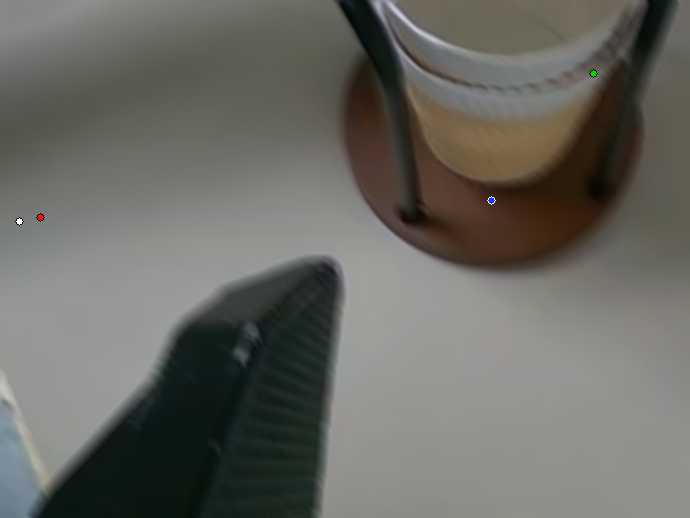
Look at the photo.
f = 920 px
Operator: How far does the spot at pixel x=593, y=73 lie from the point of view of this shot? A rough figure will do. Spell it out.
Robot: Twenty-two centimetres.
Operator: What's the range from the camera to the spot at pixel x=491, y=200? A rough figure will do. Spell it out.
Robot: Thirty-one centimetres.
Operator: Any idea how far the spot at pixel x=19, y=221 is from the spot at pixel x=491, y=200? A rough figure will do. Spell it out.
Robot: Seventeen centimetres.
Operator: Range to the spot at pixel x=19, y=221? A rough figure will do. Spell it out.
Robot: Thirty-four centimetres.
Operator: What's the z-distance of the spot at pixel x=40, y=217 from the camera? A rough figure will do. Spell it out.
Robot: Thirty-four centimetres.
